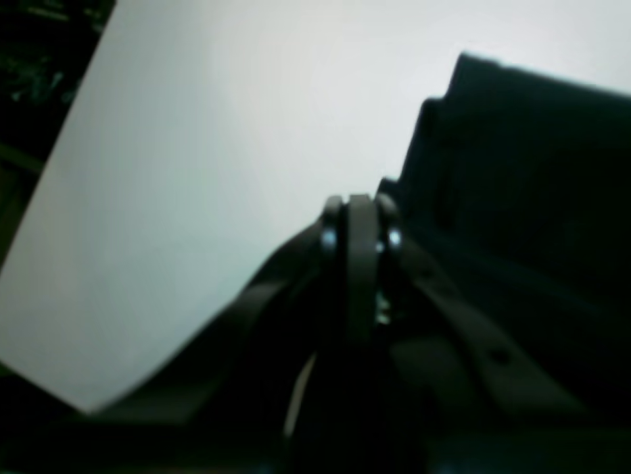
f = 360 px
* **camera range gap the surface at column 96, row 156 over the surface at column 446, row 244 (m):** 0.07
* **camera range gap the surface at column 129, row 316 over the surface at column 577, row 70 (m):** 0.05
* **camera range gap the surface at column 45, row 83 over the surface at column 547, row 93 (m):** 0.80
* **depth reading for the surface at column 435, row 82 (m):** 0.17
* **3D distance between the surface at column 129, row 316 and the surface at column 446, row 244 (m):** 0.17
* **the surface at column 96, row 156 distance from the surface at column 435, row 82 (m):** 0.20
